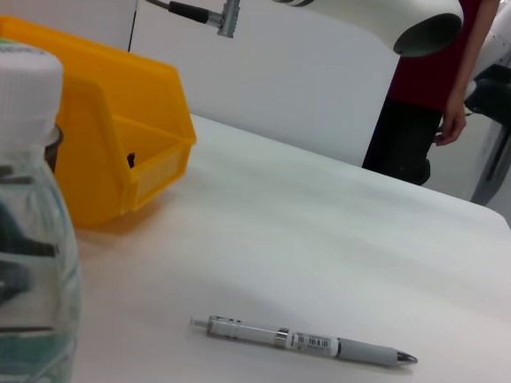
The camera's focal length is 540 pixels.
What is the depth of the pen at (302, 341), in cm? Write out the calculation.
Physical span ~ 14.9 cm
Edge pixels: (190, 322), (416, 362)
Span in the image = sqrt((416 - 190)**2 + (362 - 322)**2) = 230 px
Distance = focal length * physical span / span in the image = 540 * 14.9 / 230 = 35.0 cm
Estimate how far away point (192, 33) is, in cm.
81.9
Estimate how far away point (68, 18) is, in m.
0.850
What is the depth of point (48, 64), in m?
0.126
